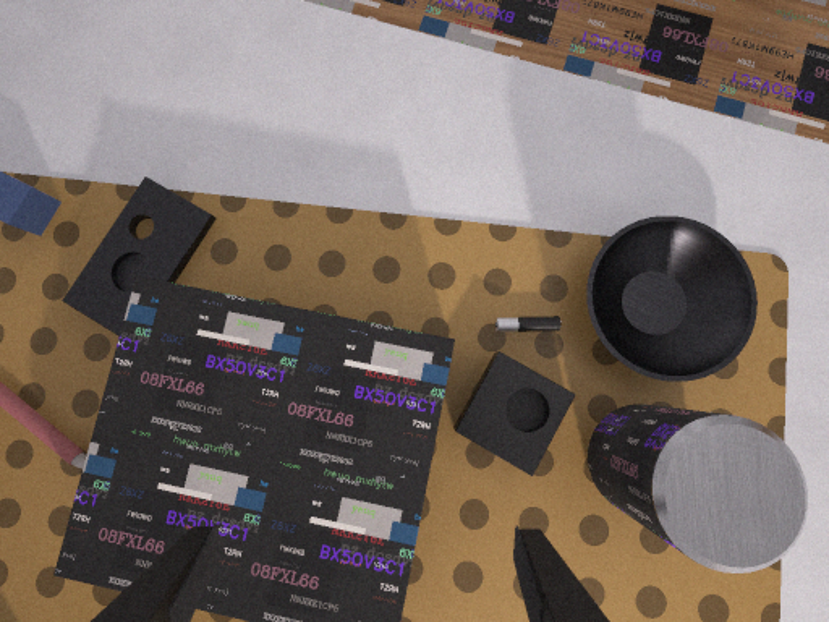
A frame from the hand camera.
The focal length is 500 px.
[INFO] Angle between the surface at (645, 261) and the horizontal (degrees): 35°
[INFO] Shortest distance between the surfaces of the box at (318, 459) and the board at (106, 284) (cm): 0.8 centimeters
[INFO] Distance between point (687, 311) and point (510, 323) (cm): 12.6 centimeters
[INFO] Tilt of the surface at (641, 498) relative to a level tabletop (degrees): 90°
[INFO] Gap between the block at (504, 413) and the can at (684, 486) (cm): 2.7 centimeters
